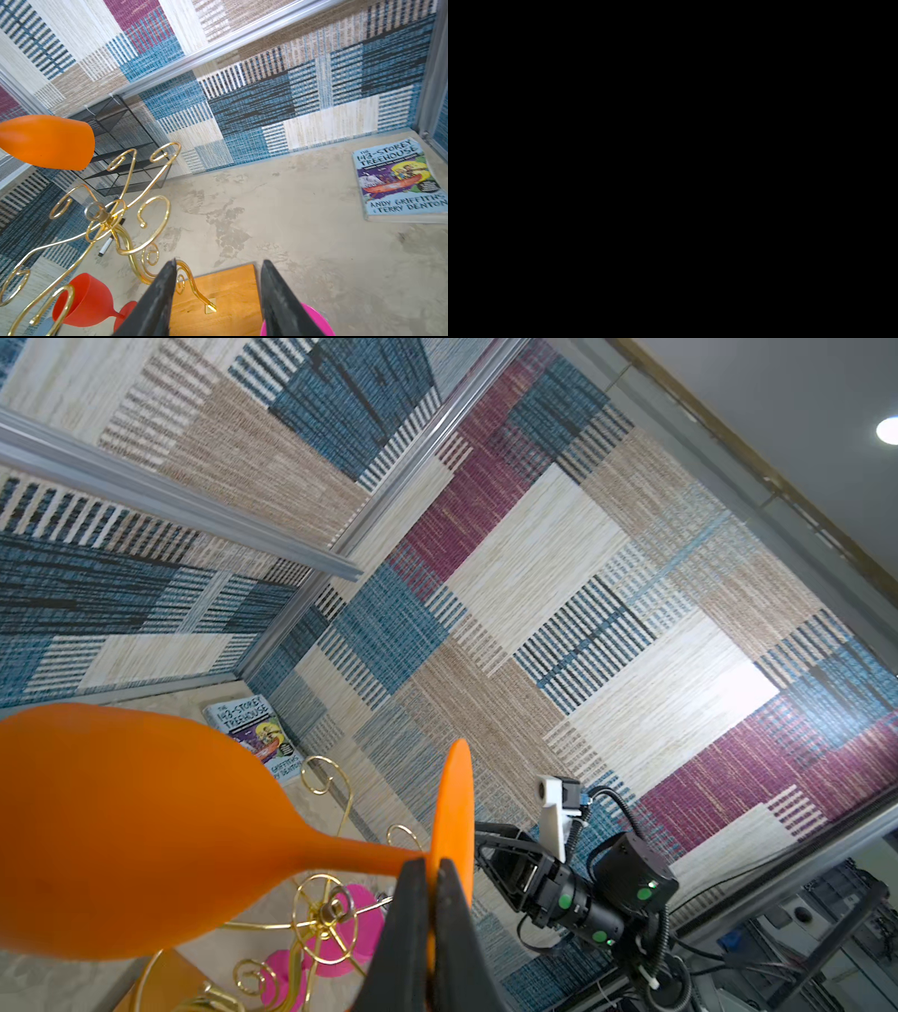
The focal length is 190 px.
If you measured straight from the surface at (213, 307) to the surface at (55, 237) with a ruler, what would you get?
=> approx 698 mm
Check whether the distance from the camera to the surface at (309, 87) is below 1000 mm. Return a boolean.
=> true
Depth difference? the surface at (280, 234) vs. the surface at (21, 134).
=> Looks like 228 mm.
